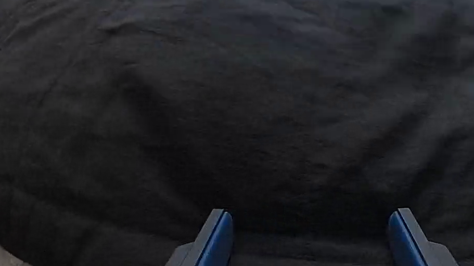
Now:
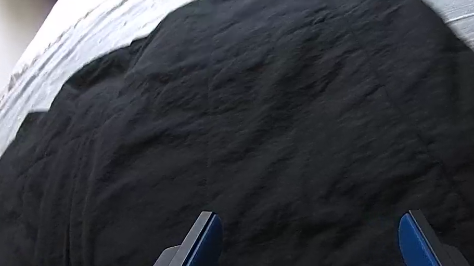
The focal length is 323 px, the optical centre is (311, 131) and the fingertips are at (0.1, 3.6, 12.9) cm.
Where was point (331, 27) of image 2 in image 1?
[472, 17]
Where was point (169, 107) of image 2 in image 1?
out of view
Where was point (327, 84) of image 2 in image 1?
[466, 66]
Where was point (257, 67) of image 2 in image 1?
[392, 12]
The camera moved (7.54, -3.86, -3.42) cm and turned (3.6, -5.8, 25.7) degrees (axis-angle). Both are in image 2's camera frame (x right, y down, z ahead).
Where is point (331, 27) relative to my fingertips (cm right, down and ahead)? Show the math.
Match in image 1: (472, 17)
Lens distortion: too large to triangulate
Depth ≈ 23.6 cm
Right of the camera ≈ 1.5 cm
Down from the camera ≈ -7.9 cm
From the fingertips = (right, down, depth) - fingertips = (1.5, -7.9, 23.6) - (0.1, 3.6, 12.9) = (1.4, -11.5, 10.7) cm
Is that point where the fingertips would close? no
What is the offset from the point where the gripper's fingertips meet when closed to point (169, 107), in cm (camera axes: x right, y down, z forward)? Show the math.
Match in image 1: out of view, so can't triangulate
Depth ≈ 23.9 cm
Right of the camera ≈ -11.3 cm
Down from the camera ≈ -1.9 cm
From the fingertips = (right, down, depth) - fingertips = (-11.3, -1.9, 23.9) - (0.1, 3.6, 12.9) = (-11.4, -5.5, 11.0) cm
Is that point where the fingertips would close? no
